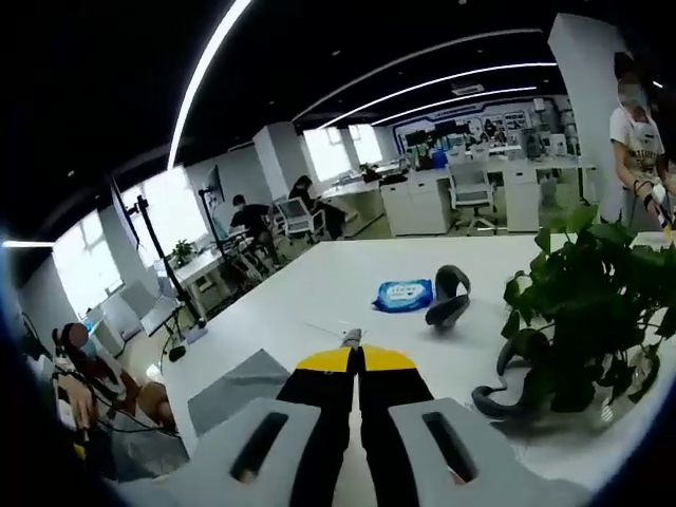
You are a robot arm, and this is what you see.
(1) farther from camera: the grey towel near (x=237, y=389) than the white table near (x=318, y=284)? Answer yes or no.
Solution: no
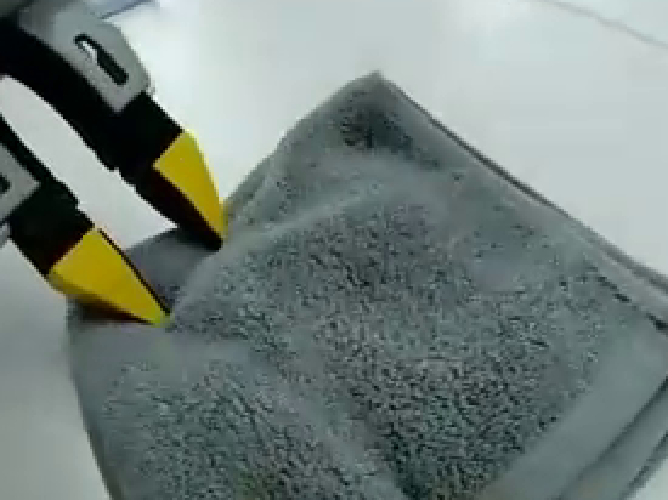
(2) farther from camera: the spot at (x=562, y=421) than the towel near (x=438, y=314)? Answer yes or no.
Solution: no
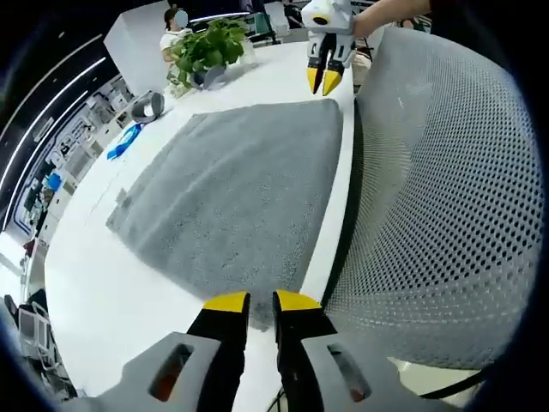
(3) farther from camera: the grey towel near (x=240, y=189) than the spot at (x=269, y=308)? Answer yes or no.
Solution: yes
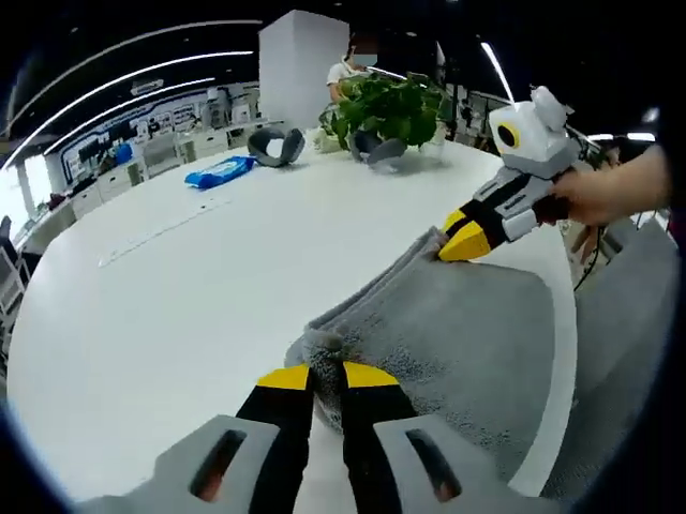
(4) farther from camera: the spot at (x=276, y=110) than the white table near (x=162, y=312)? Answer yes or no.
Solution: yes
